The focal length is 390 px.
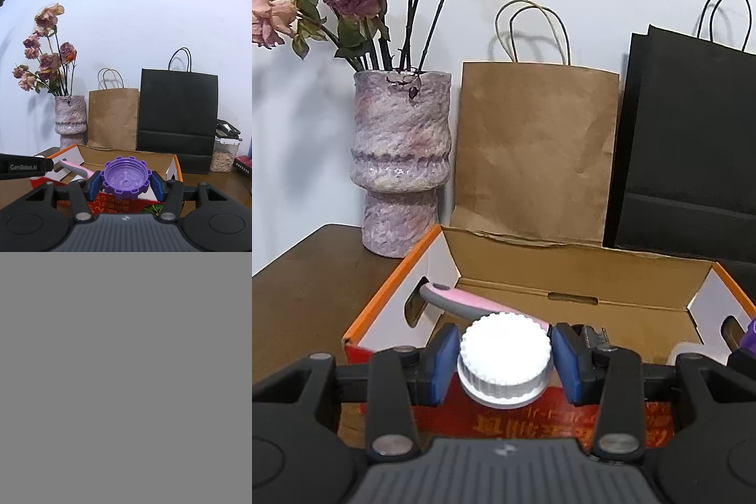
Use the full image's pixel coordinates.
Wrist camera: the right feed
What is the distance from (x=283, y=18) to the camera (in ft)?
1.008

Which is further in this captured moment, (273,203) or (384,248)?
(273,203)

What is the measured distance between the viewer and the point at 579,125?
0.446m

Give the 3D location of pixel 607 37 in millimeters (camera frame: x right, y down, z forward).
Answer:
(140, -289, 451)

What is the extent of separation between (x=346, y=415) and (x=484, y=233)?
0.802ft

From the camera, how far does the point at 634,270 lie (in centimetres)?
41.9

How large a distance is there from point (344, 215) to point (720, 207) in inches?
22.21

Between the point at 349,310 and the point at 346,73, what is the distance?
0.371 meters

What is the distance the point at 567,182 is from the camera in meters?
0.464

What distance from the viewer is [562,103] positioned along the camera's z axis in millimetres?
442

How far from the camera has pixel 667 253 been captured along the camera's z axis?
1.448 feet

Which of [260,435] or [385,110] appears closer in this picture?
[260,435]

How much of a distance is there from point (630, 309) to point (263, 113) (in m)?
0.659

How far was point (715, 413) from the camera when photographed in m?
0.065

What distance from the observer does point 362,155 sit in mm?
431

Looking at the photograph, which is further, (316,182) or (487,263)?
(316,182)

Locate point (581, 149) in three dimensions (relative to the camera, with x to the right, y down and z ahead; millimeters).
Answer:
(94, -125, 453)
